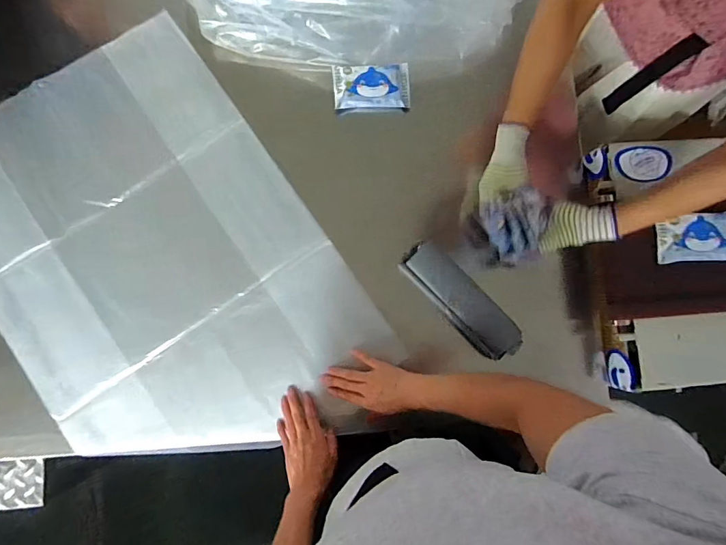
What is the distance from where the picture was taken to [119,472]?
1.54 m

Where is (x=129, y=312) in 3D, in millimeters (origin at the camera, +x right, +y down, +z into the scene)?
(-399, 69, 725)

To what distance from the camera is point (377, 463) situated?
519mm

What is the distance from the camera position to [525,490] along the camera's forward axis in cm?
25.7

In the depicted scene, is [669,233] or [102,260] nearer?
[669,233]

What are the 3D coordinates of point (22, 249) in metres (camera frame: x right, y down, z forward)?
(-0.588, -0.040, 0.741)

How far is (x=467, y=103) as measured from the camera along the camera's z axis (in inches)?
32.23

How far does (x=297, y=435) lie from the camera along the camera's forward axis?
670 mm

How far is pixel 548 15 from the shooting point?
0.57m

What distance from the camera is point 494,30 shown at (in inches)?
29.07

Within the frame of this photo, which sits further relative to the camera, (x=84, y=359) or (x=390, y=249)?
(x=390, y=249)

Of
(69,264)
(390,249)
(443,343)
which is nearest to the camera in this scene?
(69,264)

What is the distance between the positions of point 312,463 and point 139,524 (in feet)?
4.45

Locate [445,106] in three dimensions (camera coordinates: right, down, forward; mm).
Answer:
(170, -339, 825)

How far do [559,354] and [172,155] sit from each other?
77.2 cm

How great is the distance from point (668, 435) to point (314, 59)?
31.35 inches

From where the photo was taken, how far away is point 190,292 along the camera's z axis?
732 millimetres

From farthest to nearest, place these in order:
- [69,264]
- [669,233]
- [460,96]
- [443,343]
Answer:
[443,343] > [460,96] > [69,264] > [669,233]

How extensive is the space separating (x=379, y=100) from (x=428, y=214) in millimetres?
277

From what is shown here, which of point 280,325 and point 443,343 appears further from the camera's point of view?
point 443,343

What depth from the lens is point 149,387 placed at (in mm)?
714

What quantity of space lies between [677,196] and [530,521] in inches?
24.79

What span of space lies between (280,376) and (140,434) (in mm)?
245
